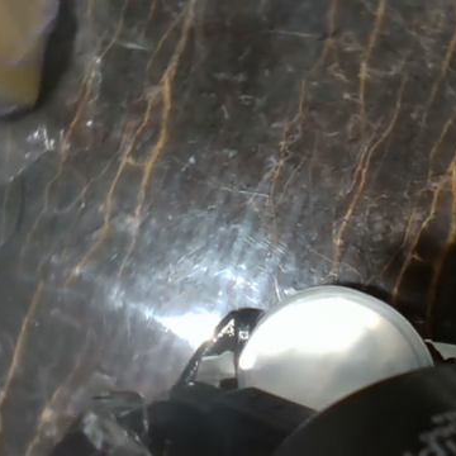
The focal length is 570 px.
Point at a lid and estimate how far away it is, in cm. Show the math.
Pixel: (335, 342)
Edges: (238, 378), (400, 315)
Span in the image = sqrt((400 - 238)^2 + (378 - 315)^2) = 174 px
Real span: about 5.8 cm
Distance from the camera = focal length * real span / span in the image = 570 * 5.8 / 174 = 19.0 cm
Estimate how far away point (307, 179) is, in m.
0.28
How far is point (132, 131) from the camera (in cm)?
29.2
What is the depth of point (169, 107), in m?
0.29
